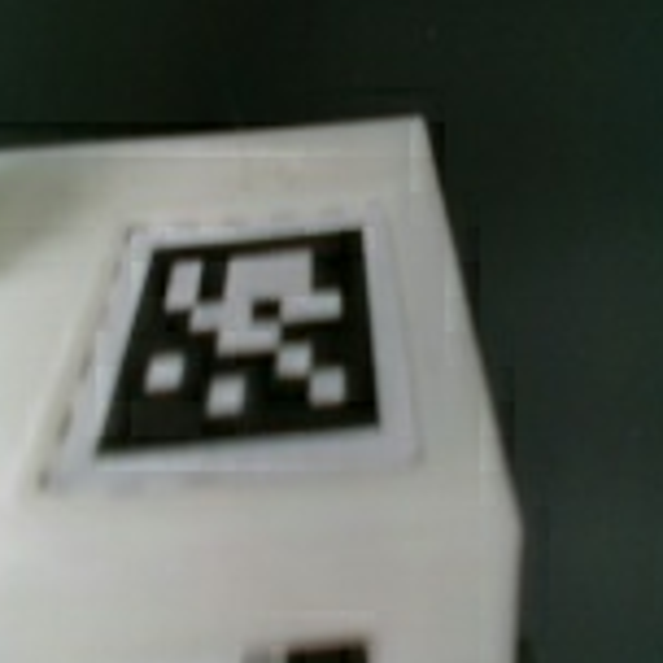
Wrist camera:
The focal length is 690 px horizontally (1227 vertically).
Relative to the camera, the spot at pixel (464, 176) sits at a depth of 14.2 cm.
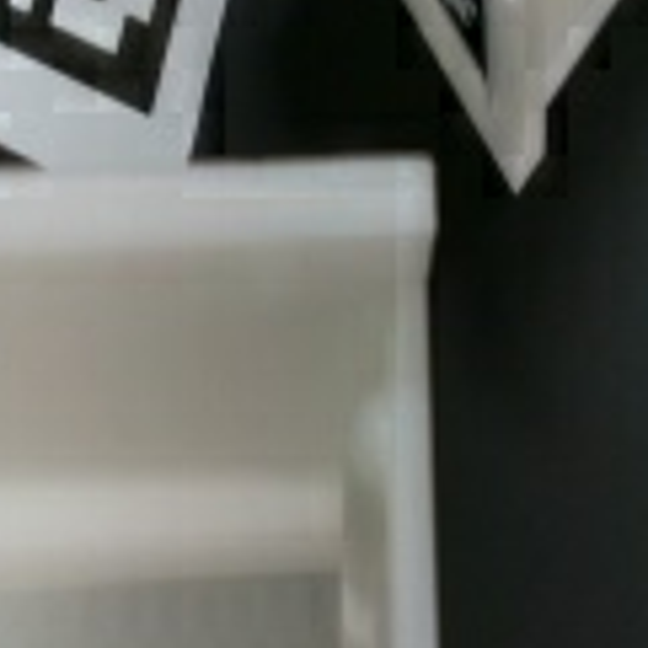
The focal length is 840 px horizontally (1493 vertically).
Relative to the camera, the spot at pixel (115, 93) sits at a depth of 19.7 cm.
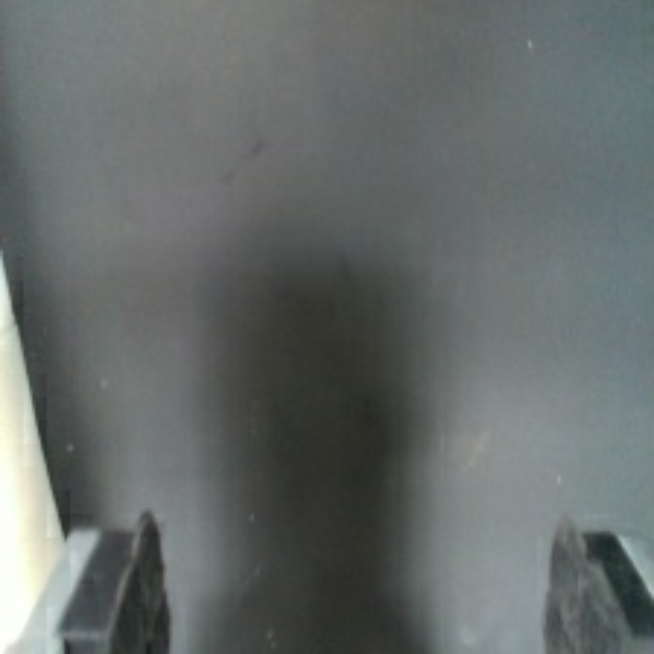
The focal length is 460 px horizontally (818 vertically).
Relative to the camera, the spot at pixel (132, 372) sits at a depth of 14.7 cm.
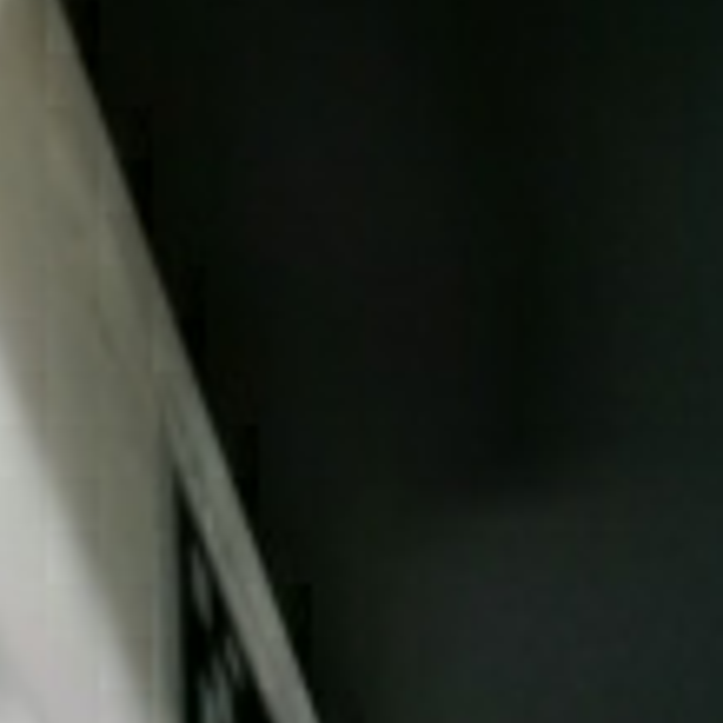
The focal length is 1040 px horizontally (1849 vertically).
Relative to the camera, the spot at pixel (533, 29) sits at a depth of 9.3 cm.
